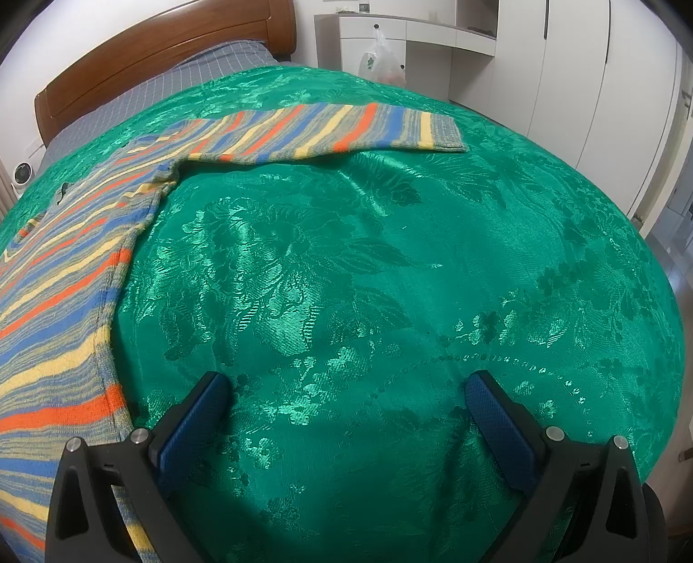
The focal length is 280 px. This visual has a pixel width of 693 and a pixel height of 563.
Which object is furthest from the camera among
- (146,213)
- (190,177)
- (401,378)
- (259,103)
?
(259,103)

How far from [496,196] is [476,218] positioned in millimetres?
29

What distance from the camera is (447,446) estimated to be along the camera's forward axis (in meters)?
0.076

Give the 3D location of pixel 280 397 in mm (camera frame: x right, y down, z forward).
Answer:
(-23, 39, 87)

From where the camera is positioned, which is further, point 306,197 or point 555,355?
point 306,197

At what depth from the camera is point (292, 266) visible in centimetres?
12.1

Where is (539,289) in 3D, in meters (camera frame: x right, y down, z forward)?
(0.091, 0.003, 0.108)

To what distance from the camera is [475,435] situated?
0.078 m

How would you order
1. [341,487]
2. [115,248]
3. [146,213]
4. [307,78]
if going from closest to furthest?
[341,487], [115,248], [146,213], [307,78]

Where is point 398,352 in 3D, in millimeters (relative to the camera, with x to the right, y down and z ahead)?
(19, 25, 96)

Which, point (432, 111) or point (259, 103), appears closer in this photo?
point (432, 111)

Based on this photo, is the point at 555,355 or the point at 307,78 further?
the point at 307,78

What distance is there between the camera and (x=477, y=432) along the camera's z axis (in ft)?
0.260

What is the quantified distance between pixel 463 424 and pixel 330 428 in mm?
46

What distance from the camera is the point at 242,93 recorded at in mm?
397

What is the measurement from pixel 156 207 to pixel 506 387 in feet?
0.759

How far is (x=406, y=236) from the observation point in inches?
5.14

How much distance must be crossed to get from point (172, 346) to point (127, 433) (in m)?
0.043

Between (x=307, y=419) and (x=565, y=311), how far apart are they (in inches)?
4.84

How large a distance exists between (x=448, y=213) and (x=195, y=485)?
16.8 cm

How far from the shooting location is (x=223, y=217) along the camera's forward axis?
14.6 cm

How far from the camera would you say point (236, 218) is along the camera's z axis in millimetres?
145

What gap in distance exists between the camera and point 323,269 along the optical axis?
0.119 m
